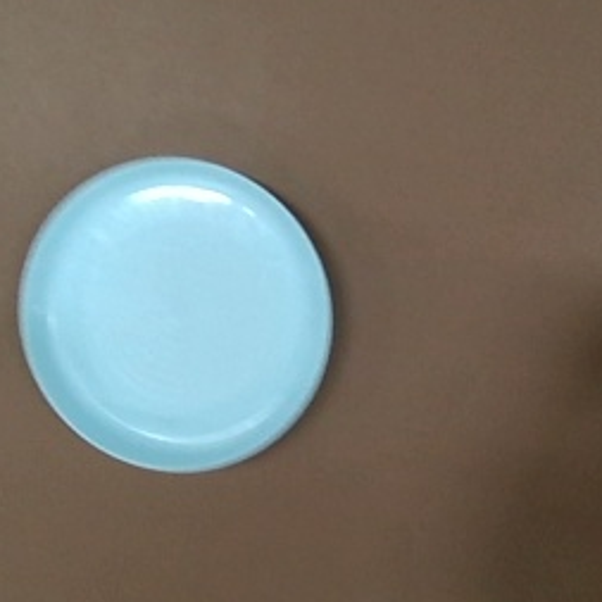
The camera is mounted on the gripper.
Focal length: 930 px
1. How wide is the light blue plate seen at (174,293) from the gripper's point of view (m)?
0.186 m
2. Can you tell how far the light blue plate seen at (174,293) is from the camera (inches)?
21.9 in
